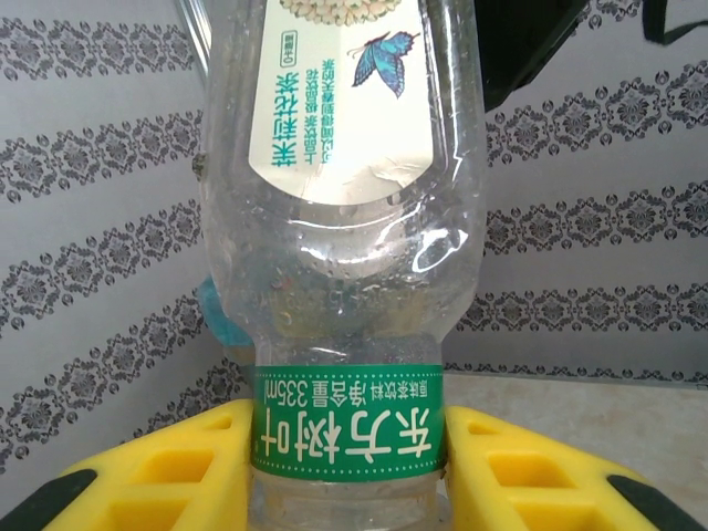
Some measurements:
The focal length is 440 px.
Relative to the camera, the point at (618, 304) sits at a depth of 23.8 in.
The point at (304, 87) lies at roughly 3.2 in from the camera.
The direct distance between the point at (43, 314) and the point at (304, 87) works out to 22.6 in.
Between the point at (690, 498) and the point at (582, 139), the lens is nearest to the point at (690, 498).
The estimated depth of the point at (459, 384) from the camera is 26.4 in.
